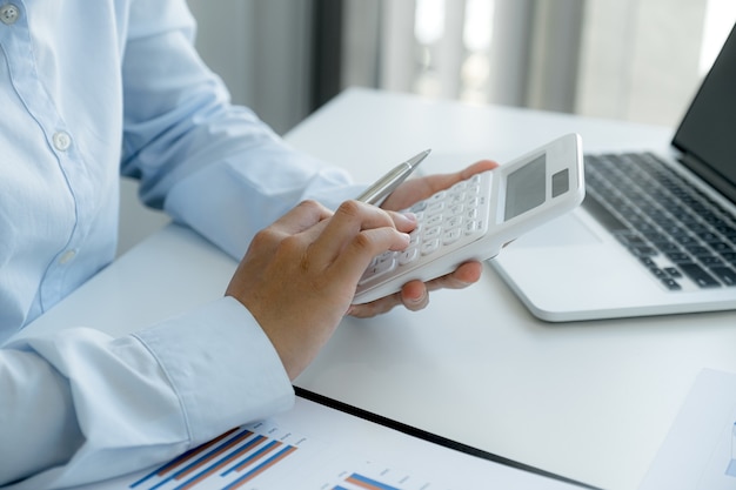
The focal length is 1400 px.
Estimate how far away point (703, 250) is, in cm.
103.3
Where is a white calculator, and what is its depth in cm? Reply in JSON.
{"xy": [480, 216], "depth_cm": 91.6}
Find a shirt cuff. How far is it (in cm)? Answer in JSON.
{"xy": [220, 368], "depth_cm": 83.7}
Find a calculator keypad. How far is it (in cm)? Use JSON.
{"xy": [436, 227], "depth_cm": 92.8}
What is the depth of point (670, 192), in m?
1.15
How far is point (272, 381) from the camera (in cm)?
84.4
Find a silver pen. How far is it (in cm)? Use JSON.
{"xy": [390, 180], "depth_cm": 102.1}
